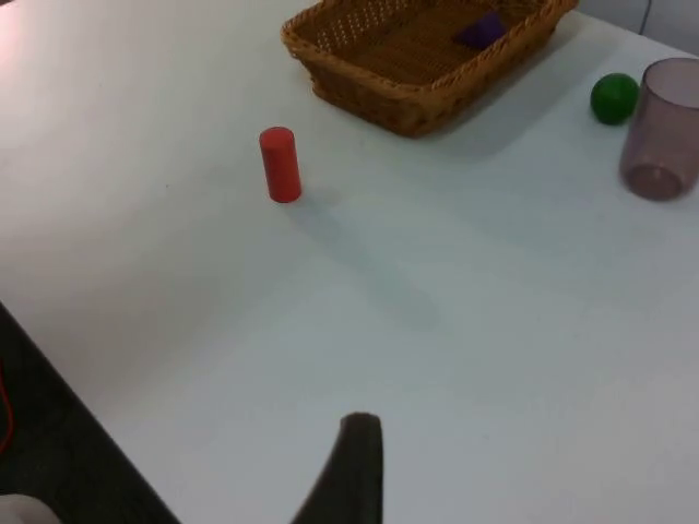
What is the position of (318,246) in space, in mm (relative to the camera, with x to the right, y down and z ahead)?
(-25, -29, 548)

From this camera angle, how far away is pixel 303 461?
424 mm

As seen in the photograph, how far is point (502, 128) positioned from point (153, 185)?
13.08 inches

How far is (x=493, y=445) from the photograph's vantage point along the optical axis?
0.425 metres

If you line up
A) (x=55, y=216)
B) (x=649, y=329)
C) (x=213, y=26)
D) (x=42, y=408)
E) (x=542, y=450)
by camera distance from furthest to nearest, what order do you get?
(x=42, y=408)
(x=213, y=26)
(x=55, y=216)
(x=649, y=329)
(x=542, y=450)

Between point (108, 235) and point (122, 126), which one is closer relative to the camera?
point (108, 235)

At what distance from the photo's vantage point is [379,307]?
0.503 m

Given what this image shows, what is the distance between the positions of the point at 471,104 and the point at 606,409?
34.7 centimetres

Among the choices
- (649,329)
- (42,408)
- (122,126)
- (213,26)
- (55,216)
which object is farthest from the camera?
(42,408)

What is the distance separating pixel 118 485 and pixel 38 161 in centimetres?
76.9

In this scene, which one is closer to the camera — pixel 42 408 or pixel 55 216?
pixel 55 216

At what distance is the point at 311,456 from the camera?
1.394 ft

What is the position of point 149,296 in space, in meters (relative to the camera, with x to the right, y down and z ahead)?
(-0.155, 0.012, 0.520)

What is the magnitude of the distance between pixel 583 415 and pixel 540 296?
0.101 m

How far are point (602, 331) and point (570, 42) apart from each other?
1.301ft

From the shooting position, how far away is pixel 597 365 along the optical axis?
461 mm

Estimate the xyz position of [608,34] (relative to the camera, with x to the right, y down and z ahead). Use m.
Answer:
(0.287, -0.272, 0.741)

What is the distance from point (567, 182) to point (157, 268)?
35.6 cm

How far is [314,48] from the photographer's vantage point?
2.066ft

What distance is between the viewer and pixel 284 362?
1.552 ft

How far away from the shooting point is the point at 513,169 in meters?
0.599

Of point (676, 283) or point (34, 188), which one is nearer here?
point (676, 283)

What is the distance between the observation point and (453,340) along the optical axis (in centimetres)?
48.0
